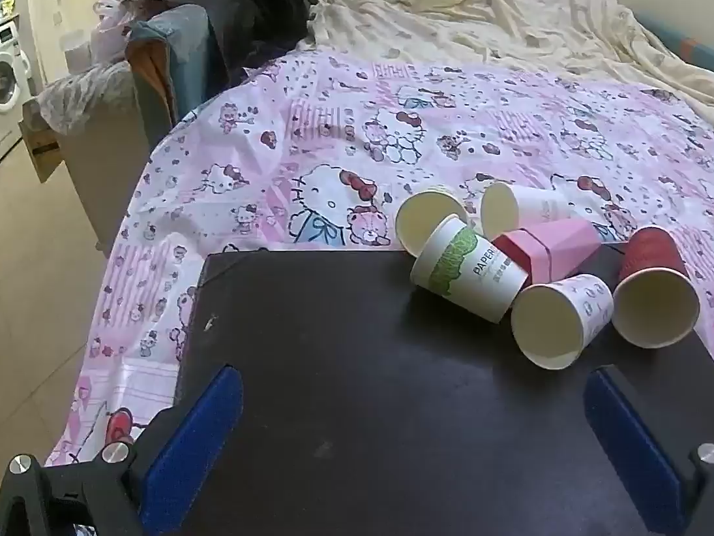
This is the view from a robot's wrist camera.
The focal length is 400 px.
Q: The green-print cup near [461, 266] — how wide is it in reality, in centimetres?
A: Looks like 5.8 centimetres.
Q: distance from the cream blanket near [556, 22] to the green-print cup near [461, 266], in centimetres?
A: Close to 139.4 centimetres.
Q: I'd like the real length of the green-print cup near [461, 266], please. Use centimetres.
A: It measures roughly 8.3 centimetres.
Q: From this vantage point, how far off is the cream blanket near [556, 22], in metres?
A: Estimated at 1.275 metres.
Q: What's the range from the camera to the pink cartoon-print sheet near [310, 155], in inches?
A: Its depth is about 20.3 inches.
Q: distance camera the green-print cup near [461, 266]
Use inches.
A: 12.5 inches from the camera.
